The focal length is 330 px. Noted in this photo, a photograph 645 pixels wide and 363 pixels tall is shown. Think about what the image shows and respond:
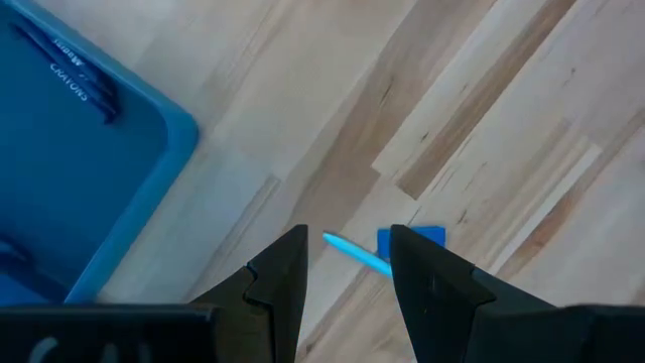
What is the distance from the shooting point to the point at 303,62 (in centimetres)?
23.3

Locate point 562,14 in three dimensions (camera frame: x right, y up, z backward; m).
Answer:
(0.168, 0.120, -0.228)

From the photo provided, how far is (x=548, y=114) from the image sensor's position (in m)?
0.239

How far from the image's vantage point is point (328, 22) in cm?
22.9

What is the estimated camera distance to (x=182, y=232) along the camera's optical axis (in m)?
0.252

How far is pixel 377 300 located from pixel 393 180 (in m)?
0.098

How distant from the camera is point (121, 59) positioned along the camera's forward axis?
232 mm

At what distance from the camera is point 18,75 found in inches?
9.14

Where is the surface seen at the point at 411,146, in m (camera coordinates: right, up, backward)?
(0.065, 0.028, -0.243)

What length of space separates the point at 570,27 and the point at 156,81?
0.981ft

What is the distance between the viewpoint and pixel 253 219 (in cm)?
25.1

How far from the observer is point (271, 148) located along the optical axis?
0.243 metres

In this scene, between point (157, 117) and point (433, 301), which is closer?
point (433, 301)

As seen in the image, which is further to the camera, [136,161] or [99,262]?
[136,161]

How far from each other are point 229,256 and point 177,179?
7.1cm

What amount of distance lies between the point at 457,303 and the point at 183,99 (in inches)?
9.12

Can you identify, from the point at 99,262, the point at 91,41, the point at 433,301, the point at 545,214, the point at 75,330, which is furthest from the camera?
the point at 545,214

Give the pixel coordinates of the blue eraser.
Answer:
(433, 233)
